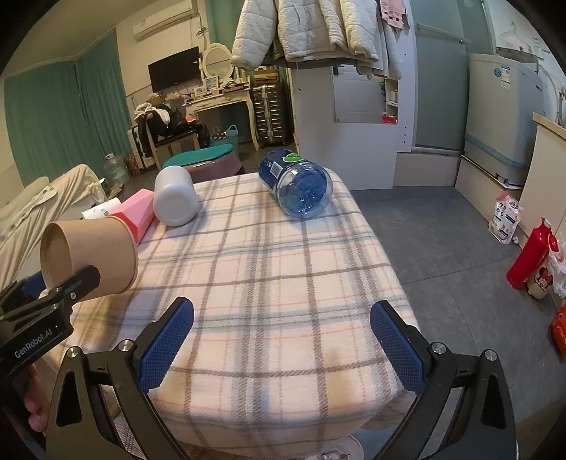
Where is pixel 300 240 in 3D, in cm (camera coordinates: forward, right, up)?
(24.3, 1.9, -0.3)

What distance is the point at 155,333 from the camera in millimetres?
71

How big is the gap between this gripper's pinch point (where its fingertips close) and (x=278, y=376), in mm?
62

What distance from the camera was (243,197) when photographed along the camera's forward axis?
33.7 cm

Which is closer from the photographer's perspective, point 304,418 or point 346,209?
point 304,418

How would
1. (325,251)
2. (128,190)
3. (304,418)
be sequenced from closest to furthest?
(304,418)
(325,251)
(128,190)

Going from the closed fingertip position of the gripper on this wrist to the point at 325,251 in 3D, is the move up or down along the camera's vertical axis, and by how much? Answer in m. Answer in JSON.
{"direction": "up", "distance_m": 0.023}

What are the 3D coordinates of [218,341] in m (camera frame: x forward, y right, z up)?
(0.159, -0.053, -0.085)

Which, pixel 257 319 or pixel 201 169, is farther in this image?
pixel 201 169

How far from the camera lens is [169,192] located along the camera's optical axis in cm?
26.6

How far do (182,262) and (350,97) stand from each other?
1441 millimetres

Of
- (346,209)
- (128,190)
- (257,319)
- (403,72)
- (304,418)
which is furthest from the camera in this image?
(128,190)

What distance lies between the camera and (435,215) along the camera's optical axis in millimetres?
1048

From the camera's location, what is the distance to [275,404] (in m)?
0.116

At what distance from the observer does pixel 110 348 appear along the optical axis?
14.7 cm

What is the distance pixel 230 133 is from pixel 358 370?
2.134m

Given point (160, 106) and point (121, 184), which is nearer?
point (160, 106)

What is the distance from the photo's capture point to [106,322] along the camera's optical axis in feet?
0.566

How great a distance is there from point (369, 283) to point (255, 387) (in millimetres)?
131

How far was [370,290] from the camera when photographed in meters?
0.179

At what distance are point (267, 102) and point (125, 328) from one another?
89.22 inches

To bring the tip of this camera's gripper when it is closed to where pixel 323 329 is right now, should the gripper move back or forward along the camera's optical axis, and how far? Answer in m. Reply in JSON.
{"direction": "forward", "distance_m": 0.029}

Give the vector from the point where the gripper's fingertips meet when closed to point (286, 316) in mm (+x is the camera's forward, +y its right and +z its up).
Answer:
(43, 2, -28)

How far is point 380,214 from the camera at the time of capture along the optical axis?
1.103 m

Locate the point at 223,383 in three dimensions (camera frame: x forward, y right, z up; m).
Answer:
(0.130, -0.044, -0.107)

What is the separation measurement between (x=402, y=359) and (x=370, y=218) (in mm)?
1116

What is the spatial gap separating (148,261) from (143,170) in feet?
9.460
